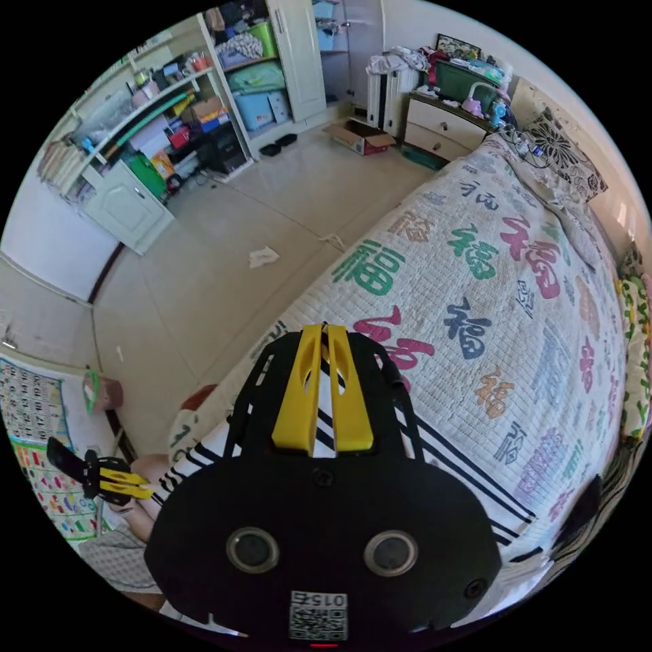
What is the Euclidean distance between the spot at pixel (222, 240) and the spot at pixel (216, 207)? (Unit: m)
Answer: The distance separating the spot at pixel (222, 240) and the spot at pixel (216, 207) is roughly 0.358 m.
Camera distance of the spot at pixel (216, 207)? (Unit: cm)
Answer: The camera is separated from the spot at pixel (216, 207) by 100.0 cm.
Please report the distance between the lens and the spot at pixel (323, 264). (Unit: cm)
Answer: The range from the camera to the spot at pixel (323, 264) is 83.3 cm.
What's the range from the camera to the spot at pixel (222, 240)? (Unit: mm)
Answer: The distance from the camera to the spot at pixel (222, 240) is 916 mm.
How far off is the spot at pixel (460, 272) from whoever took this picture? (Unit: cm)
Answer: Relative to the camera, the spot at pixel (460, 272) sits at a depth of 24.3 cm.
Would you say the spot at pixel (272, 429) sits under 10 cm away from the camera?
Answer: yes
